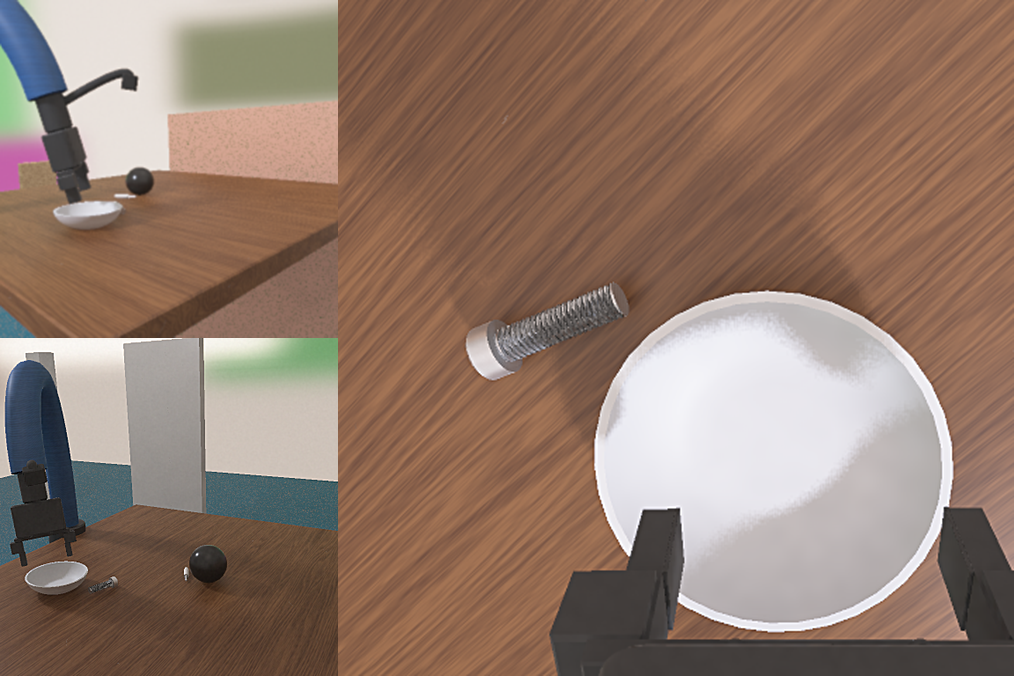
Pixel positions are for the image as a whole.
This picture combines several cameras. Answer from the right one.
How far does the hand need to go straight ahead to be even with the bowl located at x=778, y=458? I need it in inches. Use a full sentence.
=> Depth-wise, along the approach, the bowl located at x=778, y=458 lies in front of the fingers by 1.9 inches.
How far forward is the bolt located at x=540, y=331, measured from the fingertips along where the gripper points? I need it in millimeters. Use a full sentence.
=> In the pointing direction, the distance still to close between the jaws and the bolt located at x=540, y=331 is 53 millimeters.
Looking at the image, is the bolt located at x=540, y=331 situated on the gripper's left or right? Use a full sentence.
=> With respect to the fingers, the bolt located at x=540, y=331 is located on the left.
